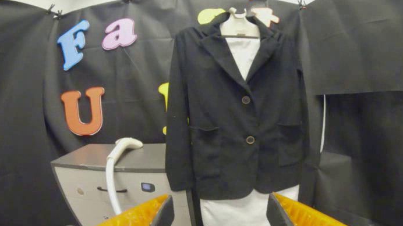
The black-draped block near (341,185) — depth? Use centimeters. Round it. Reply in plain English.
From the lens, the black-draped block near (341,185) is about 81 centimeters away.
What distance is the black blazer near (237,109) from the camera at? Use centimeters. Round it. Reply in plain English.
Seen from the camera, the black blazer near (237,109) lies at a depth of 51 centimeters.
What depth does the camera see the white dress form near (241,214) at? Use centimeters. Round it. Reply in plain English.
The camera is separated from the white dress form near (241,214) by 50 centimeters.
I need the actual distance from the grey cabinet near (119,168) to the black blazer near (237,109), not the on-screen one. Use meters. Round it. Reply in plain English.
Between the grey cabinet near (119,168) and the black blazer near (237,109), the distance is 0.40 meters.
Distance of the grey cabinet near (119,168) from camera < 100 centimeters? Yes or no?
Yes.
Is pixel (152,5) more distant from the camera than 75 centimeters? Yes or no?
Yes.
